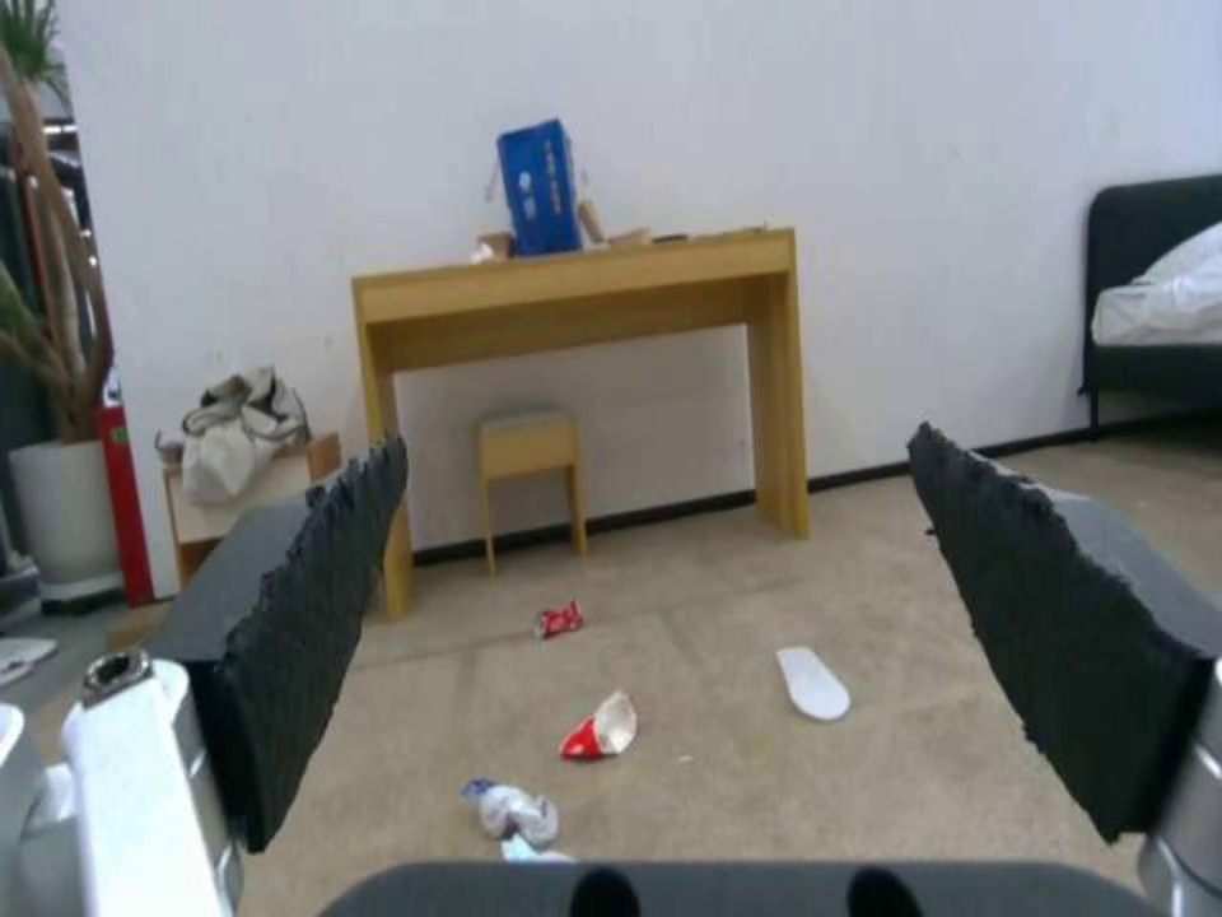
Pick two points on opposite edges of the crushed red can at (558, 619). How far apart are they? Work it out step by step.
True span ≈ 13.1 cm
Opposite edges: (535, 628), (582, 612)
Span in the image = √((582 - 535)² + (628 - 612)²) = 50 px
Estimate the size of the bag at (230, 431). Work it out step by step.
True span ≈ 27.2 cm
Opposite edges: (202, 396), (260, 469)
Span in the image = √((260 - 202)² + (469 - 396)²) = 93 px
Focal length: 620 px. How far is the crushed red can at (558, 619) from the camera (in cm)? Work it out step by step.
Distance = focal length · true span / span in the image = 620 · 13.1 / 50 = 162.4 cm
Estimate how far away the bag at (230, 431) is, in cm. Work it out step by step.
Distance = focal length · true span / span in the image = 620 · 27.2 / 93 = 181.3 cm
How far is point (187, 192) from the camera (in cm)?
211.8
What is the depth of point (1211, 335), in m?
2.273
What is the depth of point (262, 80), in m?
2.113
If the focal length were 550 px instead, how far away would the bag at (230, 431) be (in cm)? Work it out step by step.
Distance = focal length · true span / span in the image = 550 · 27.2 / 93 = 160.9 cm
